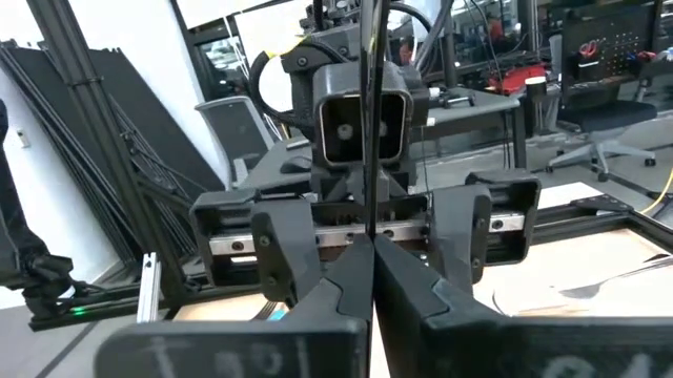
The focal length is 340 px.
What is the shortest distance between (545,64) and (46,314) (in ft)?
8.770

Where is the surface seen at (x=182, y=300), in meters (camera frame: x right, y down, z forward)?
(-0.272, 0.191, 0.572)

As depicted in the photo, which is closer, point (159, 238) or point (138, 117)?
point (159, 238)

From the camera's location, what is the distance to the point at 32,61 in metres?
2.170

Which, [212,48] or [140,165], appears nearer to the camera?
[140,165]

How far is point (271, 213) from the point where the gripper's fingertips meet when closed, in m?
0.070

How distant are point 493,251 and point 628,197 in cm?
265.5

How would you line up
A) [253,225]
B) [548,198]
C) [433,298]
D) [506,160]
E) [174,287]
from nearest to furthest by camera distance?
[433,298], [253,225], [174,287], [548,198], [506,160]

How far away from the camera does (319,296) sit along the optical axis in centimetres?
6.5

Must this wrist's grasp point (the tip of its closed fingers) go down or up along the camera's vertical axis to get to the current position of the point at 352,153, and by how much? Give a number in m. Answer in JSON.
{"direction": "up", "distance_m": 0.038}

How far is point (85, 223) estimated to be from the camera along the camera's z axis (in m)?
2.490

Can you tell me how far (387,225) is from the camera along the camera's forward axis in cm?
18.0

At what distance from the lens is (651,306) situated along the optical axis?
0.376 meters

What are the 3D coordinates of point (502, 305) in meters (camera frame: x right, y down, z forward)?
(0.200, 0.147, 0.425)

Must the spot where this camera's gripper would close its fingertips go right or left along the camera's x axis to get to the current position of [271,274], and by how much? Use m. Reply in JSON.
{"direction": "left", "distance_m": 0.046}

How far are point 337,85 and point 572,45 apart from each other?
2.131 m

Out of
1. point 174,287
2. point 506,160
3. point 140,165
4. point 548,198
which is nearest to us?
point 140,165

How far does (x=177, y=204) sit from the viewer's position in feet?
1.715

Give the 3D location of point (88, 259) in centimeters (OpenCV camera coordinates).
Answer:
(-188.9, 53.5, 249.8)

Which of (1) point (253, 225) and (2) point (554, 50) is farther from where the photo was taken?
(2) point (554, 50)

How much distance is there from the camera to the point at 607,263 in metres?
0.454

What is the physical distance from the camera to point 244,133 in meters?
2.024

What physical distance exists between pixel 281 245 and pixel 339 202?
4.6cm

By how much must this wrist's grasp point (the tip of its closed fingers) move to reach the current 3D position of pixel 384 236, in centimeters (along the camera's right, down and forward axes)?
(0.2, -0.4, -0.7)

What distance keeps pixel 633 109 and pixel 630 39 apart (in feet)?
2.885

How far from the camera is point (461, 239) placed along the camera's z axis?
15.6 centimetres

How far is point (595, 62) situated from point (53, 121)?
3.322m
